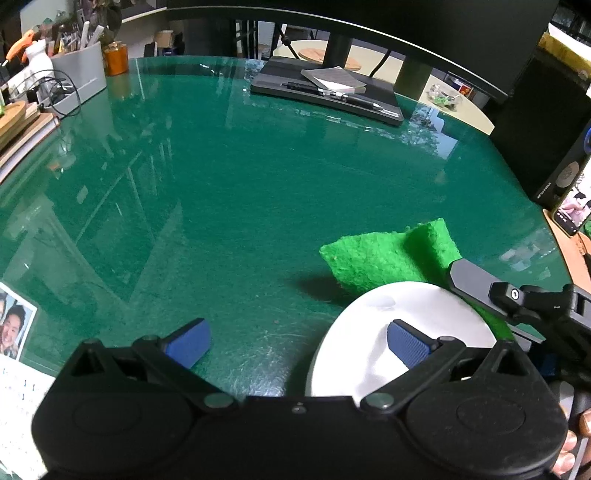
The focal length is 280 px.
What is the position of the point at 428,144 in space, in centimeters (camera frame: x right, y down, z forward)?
(18.1, -15.7, 33.3)

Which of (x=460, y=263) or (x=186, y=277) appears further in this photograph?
(x=186, y=277)

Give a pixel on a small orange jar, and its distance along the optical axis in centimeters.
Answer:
[116, 63], 32.1 centimeters

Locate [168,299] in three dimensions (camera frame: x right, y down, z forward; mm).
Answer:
(-82, 27, 156)

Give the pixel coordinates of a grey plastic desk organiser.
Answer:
(79, 79)

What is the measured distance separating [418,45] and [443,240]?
310mm

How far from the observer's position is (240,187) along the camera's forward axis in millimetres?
218

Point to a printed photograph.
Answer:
(13, 325)

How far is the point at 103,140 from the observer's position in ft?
0.751

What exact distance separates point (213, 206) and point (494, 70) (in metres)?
0.412

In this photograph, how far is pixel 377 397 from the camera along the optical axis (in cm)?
6.0

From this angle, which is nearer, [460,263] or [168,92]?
[460,263]

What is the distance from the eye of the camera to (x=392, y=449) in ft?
0.142

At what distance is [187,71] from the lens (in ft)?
1.159

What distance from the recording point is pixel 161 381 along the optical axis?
0.216 ft

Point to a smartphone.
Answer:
(574, 212)

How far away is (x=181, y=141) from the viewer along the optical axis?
0.791ft

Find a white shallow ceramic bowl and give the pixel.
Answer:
[369,332]

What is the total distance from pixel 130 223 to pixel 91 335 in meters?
0.090

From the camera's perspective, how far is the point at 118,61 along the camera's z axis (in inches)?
12.57

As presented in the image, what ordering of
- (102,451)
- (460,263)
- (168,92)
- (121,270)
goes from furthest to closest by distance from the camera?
(168,92) > (121,270) > (460,263) > (102,451)

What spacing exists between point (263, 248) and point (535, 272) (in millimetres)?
315
